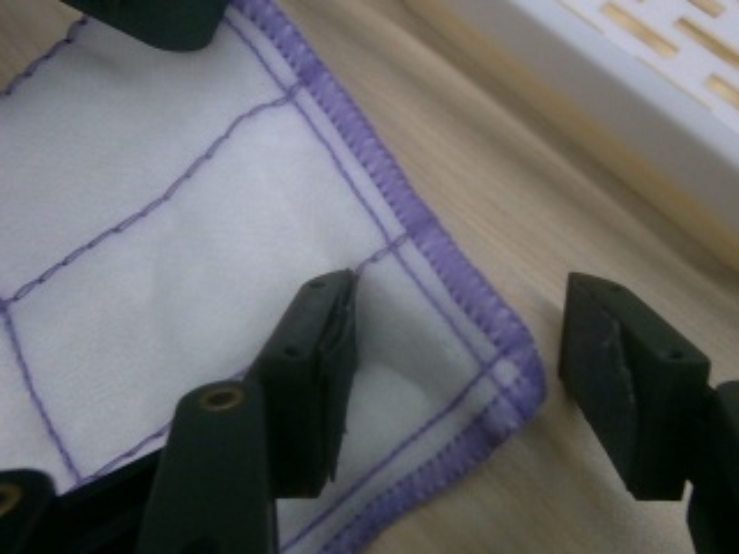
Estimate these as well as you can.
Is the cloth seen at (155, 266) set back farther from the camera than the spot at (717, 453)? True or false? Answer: True
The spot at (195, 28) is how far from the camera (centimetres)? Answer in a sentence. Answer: The spot at (195, 28) lies at roughly 13.2 centimetres from the camera.
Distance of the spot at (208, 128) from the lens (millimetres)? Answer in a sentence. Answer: Measured from the camera, the spot at (208, 128) is 138 millimetres away.
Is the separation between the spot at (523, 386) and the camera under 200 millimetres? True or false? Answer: True
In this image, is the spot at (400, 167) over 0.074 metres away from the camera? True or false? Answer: True
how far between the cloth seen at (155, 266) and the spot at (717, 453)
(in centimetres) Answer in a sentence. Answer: The 3D distance between the cloth seen at (155, 266) and the spot at (717, 453) comes to 12.1 centimetres.
